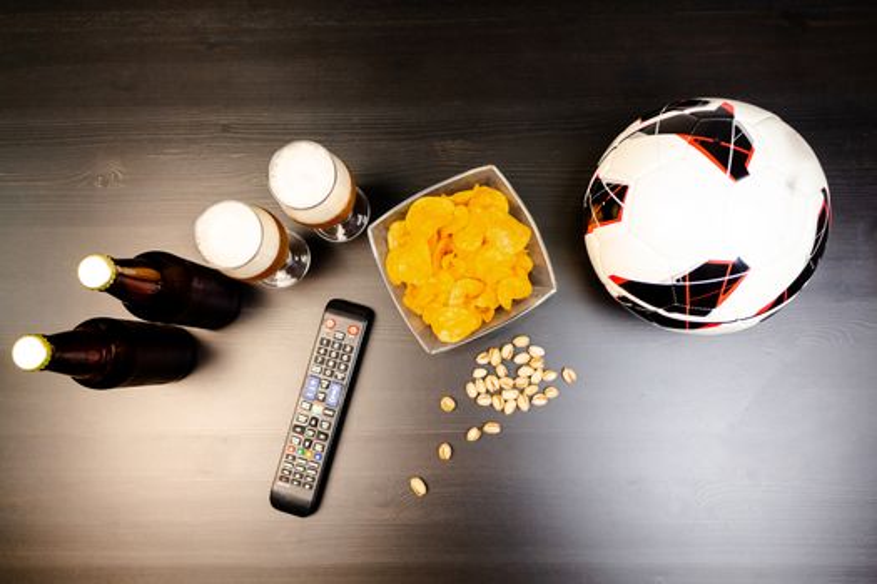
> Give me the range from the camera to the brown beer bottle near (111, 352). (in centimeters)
70.2
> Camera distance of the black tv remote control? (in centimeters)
77.7
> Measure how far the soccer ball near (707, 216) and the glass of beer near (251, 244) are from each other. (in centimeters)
40.0
